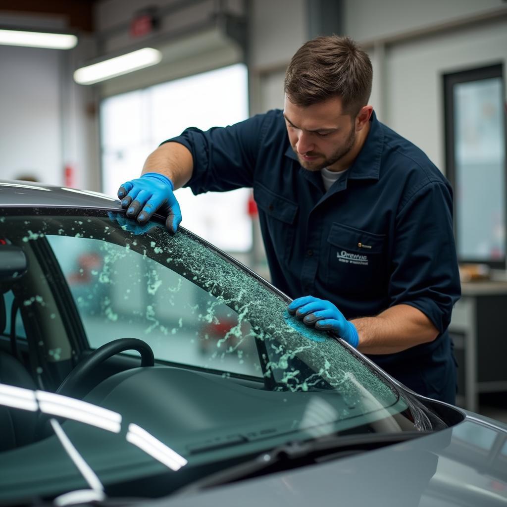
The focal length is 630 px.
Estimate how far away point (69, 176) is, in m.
7.176
